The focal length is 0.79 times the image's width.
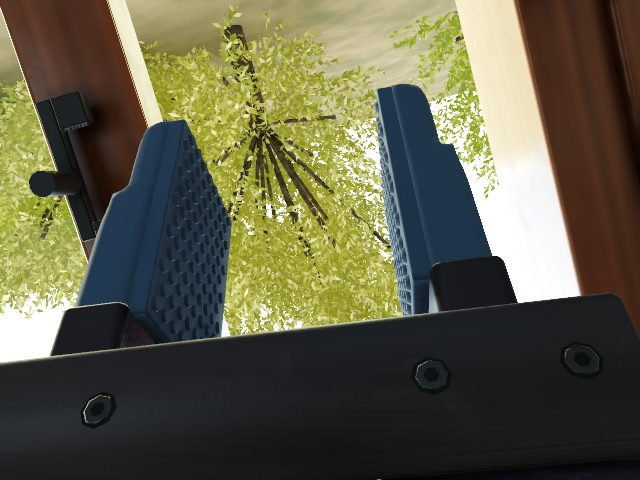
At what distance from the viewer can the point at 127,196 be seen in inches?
4.02

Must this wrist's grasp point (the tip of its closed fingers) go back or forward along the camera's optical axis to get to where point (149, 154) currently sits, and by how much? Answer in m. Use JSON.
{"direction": "back", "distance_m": 0.020}

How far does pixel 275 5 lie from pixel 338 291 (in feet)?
7.644

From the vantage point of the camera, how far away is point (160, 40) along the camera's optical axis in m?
4.108

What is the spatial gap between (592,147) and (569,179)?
20mm

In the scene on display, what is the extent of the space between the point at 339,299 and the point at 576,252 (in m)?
3.809

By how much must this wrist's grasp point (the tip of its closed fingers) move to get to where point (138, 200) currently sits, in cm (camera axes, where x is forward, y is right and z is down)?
(-2.9, -3.0, 1.2)

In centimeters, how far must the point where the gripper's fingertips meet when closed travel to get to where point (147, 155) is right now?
3.7

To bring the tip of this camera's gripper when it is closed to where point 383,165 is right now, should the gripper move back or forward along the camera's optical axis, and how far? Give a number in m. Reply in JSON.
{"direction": "back", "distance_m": 0.019}

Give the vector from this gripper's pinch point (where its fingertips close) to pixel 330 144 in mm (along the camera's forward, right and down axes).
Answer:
(3860, 89, -731)

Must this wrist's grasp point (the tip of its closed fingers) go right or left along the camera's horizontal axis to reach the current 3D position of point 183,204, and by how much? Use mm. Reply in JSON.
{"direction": "left", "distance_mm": 23}

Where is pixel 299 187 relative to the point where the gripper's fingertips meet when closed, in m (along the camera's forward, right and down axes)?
(4.131, -0.166, -0.421)

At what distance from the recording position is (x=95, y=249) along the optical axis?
9.4 cm

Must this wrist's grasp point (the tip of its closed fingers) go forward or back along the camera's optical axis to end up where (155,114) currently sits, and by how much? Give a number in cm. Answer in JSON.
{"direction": "forward", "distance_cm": 16.2}

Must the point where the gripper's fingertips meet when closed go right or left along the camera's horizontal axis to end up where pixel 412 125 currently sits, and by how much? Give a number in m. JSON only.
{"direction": "right", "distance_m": 0.025}

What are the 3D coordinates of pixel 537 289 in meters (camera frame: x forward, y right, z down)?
(0.351, 0.150, 0.034)

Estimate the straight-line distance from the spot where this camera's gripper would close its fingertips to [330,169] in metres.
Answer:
3.902

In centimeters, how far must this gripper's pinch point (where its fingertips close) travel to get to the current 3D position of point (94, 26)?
19.6

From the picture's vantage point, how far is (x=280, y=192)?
5.069m

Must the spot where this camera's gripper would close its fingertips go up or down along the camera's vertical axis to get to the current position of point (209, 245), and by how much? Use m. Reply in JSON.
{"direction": "down", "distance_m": 0.021}
